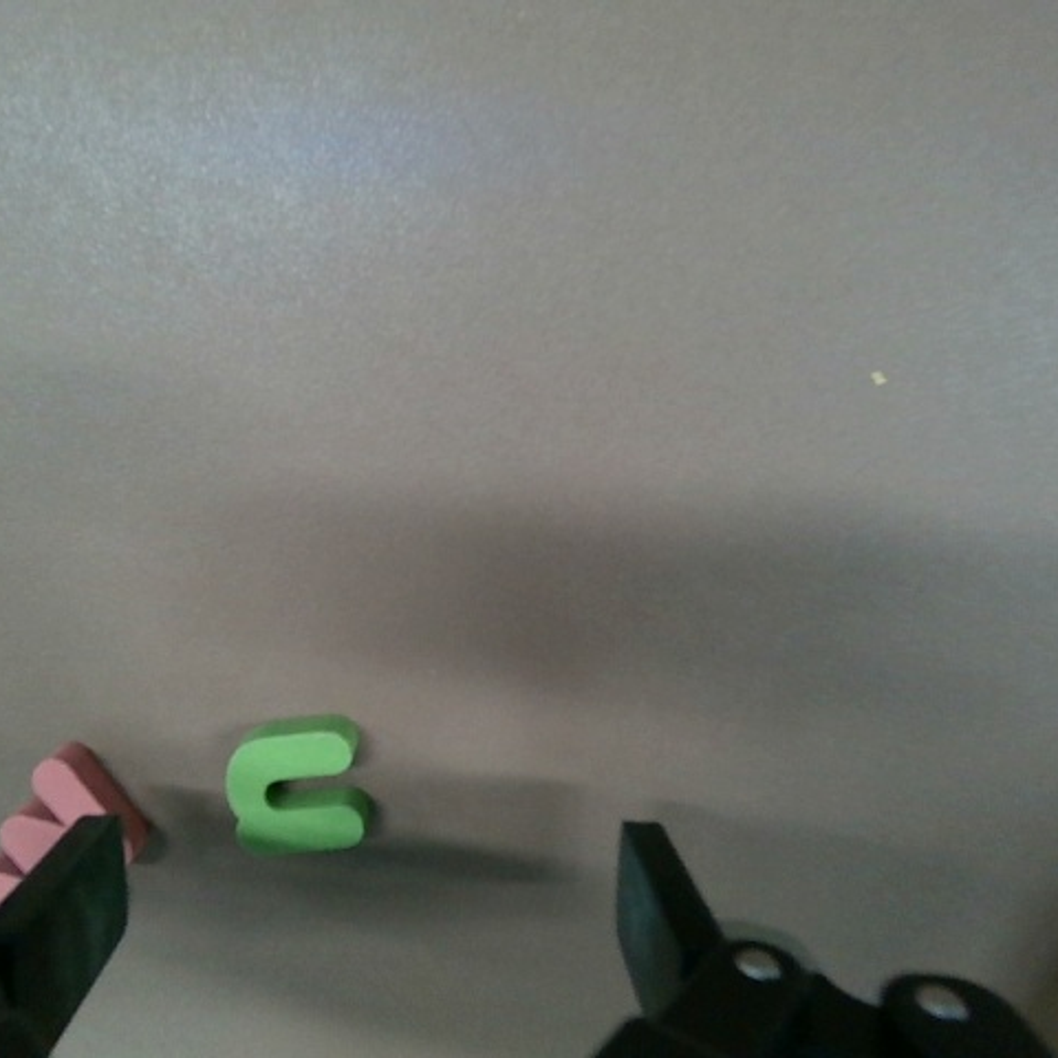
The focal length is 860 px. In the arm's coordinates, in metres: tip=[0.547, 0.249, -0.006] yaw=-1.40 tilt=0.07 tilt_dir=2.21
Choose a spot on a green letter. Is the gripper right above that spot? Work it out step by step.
Green letter: pixel (309, 748)
Going straight down, the gripper lands at: (379, 842)
Offset right in the picture ≈ -0.011 m
Offset up in the picture ≈ 0.023 m
Picture right, in the arm's axes = (cos(yaw), sin(yaw)) = (cos(-1.40), sin(-1.40)) = (0.170, -0.985)
Picture up, in the arm's axes = (-sin(yaw), cos(yaw)) = (0.985, 0.170)
Move = offset right × picture right + offset up × picture up = -0.011 × (0.170, -0.985) + 0.023 × (0.985, 0.170) = (0.021, 0.015) m
Goal = tip + move = (0.547, 0.249) + (0.021, 0.015) = (0.568, 0.264) m
Length of the move = √(0.021² + 0.015²) = 0.026 m
Lined up (within 0.02 m)? 0.026 ≥ 0.02, so no
